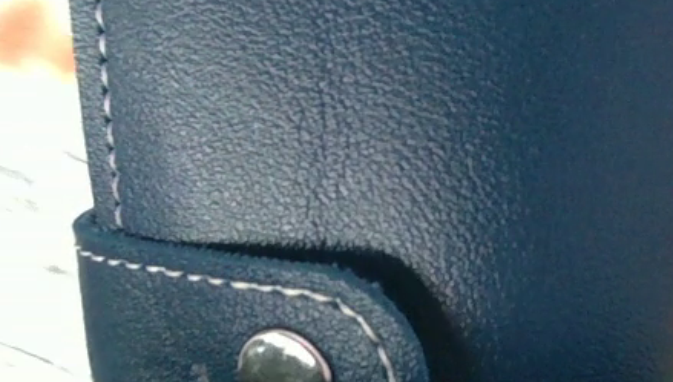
1. Checking: how far is point 28,31 from my camera right now in inches? Reply in plain English.
Its depth is about 13.0 inches.
2. What is the distance between point 537,46 and point 28,31, measured point to point in inches? Reply in plain English.
Estimated: 13.0 inches.
3. how far away is point 618,316 from the camera in this shot
Answer in inches. Reply in plain English.
Roughly 2.3 inches from the viewpoint.
4. Could you tell me how far apart point 618,316 and point 399,367 really are in inches? Reply in plain English.
About 0.8 inches, straight-line.
5. What is the distance between the camera and point 249,221 in inches? Reply in plain English.
Point 249,221 sits about 2.5 inches away.
6. Give me the range from the camera to point 466,203. Answer in inches. Reply in plain English.
Maybe 2.2 inches.
7. Please tell me the depth of point 399,367 as seen from the camera. Answer in inches. Reply in plain English.
Maybe 2.2 inches.
